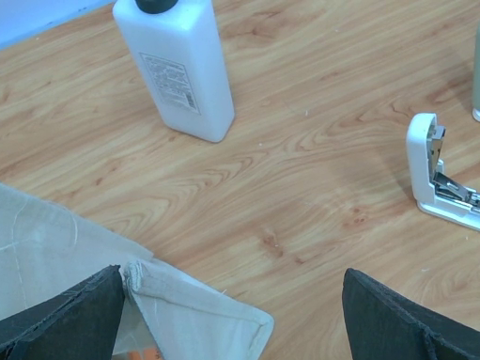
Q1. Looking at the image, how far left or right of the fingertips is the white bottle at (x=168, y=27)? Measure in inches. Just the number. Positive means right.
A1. -2.0

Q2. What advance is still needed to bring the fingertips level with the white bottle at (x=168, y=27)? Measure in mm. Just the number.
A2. 238

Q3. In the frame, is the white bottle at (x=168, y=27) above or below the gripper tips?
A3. above

